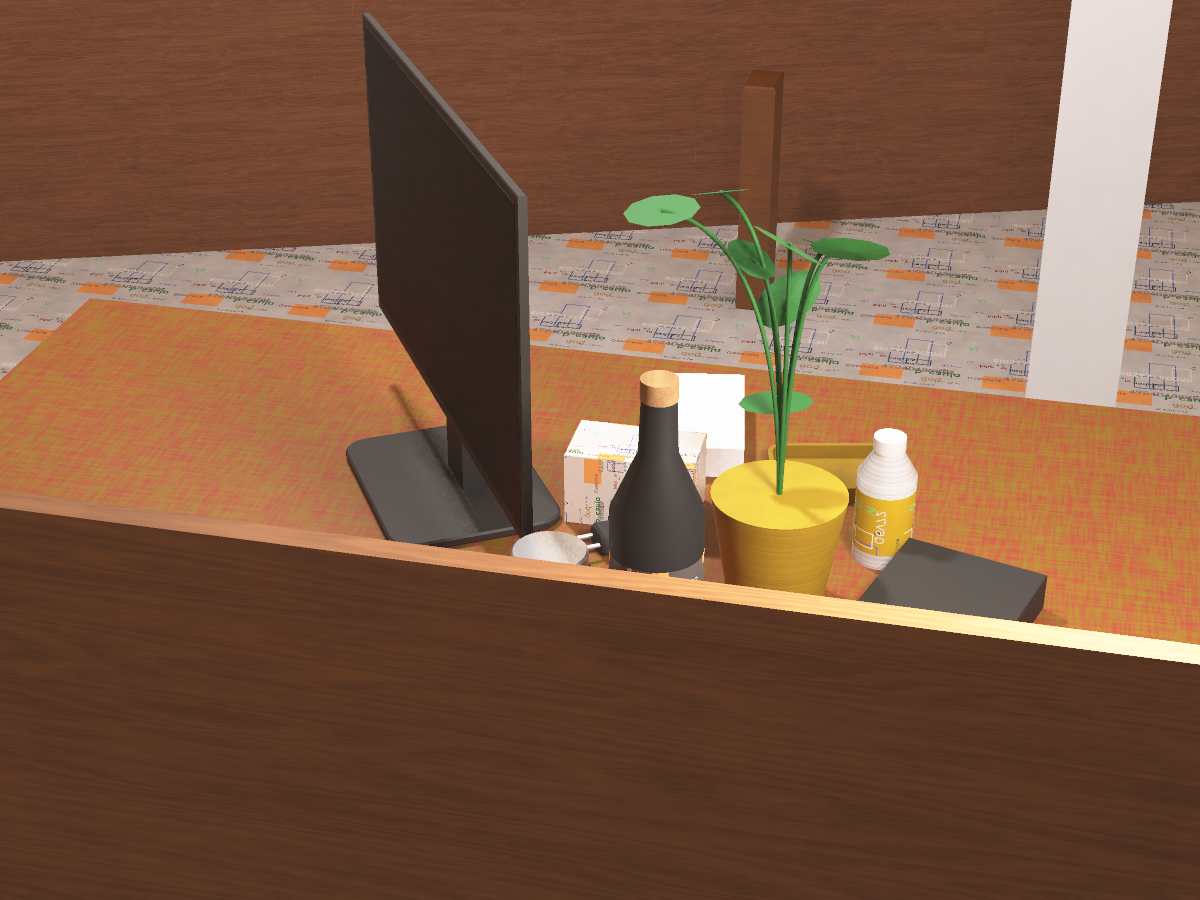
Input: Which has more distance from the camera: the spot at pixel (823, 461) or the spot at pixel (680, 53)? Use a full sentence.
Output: When the spot at pixel (680, 53) and the spot at pixel (823, 461) are compared by camera distance, the farther is the spot at pixel (680, 53).
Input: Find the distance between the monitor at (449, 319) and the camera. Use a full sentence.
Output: The distance from the camera to the monitor at (449, 319) is 1.86 m.
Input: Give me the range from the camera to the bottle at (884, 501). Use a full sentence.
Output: In this image, the depth of the bottle at (884, 501) is roughly 1.82 m.
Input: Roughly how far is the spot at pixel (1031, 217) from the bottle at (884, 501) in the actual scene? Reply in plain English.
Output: Straight-line distance, the spot at pixel (1031, 217) to the bottle at (884, 501): 3.24 m.
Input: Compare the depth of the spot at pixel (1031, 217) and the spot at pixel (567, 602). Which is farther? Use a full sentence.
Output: Of the spot at pixel (1031, 217) and the spot at pixel (567, 602), the more remote from the camera is the spot at pixel (1031, 217).
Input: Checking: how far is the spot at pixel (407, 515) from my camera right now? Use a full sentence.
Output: The distance from the camera to the spot at pixel (407, 515) is 1.92 m.
